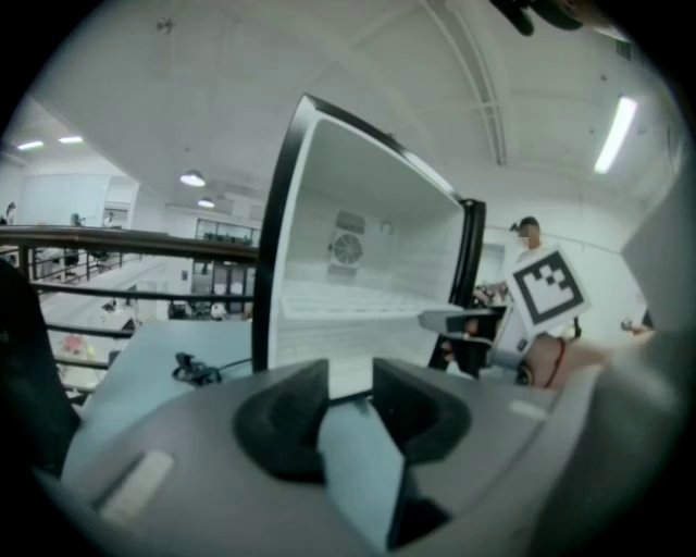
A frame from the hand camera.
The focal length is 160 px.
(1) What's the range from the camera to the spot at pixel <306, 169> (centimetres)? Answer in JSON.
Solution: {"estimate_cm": 27.4}
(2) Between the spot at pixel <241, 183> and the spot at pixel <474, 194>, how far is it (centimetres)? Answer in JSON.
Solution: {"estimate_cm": 453.5}
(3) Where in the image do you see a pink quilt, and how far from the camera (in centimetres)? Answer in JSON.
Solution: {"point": null, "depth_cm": null}
